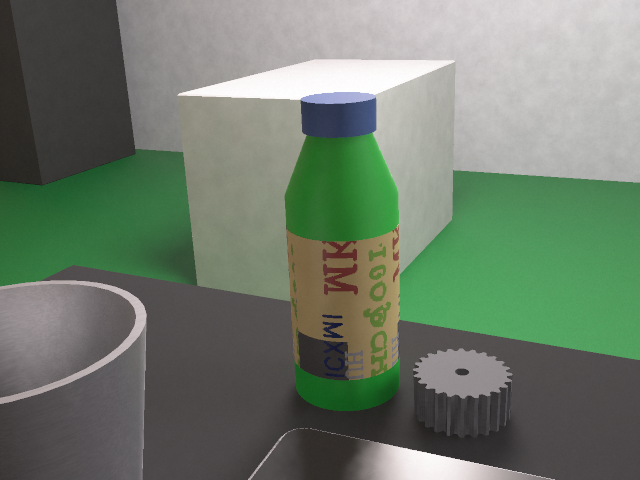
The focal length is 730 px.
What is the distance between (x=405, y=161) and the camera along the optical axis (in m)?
1.981

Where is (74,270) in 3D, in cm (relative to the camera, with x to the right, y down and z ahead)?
(-16.1, 2.0, 47.7)

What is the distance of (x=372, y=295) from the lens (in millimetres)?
293

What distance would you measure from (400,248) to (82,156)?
192.2 centimetres

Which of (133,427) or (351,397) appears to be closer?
(133,427)

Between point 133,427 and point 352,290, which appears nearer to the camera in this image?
point 133,427

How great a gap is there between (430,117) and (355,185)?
1.915 metres

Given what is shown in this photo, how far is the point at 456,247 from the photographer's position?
88.17 inches

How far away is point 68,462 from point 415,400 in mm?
156

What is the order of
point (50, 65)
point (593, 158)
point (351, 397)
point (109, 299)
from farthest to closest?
point (50, 65) → point (593, 158) → point (351, 397) → point (109, 299)

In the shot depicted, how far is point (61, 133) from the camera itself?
3226mm

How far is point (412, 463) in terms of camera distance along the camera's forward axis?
0.855ft

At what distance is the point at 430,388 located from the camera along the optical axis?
0.289 metres

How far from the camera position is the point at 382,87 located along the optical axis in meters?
1.804

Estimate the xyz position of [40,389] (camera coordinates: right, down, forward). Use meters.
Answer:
(-0.068, 0.036, 0.176)

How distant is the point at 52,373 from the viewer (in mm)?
245

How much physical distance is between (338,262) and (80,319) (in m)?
0.099
